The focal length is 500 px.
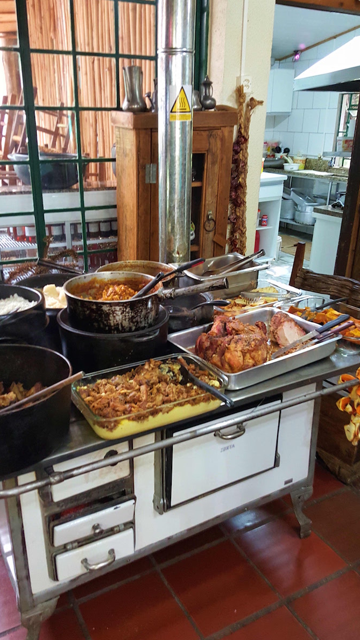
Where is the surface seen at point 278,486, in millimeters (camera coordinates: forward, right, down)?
(2013, 393, 668)

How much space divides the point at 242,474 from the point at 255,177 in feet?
7.16

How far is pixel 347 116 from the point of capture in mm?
6915

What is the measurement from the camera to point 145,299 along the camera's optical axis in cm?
155

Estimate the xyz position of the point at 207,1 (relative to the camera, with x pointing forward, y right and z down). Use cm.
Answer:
(296, 16, -186)

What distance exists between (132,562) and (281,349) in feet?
3.50

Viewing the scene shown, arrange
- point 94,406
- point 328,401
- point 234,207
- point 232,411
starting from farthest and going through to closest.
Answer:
1. point 234,207
2. point 328,401
3. point 232,411
4. point 94,406

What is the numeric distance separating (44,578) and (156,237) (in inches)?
75.2

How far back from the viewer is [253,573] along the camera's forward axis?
198 centimetres

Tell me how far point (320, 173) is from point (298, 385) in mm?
6129

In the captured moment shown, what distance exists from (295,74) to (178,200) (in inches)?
226

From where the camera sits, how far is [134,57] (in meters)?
2.99

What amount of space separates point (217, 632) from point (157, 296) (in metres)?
1.18

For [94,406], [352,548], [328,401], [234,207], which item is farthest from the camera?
[234,207]

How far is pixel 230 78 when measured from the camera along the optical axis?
3.09 metres

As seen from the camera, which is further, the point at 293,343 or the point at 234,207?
the point at 234,207

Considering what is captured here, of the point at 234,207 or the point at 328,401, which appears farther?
the point at 234,207

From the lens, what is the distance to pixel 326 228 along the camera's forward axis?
4.84 metres

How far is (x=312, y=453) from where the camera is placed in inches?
80.8

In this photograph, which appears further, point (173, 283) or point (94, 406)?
point (173, 283)

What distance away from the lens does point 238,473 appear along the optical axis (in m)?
1.82

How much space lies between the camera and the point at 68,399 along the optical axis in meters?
1.30

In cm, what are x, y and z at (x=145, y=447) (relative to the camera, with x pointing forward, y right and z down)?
(136, -9, 35)
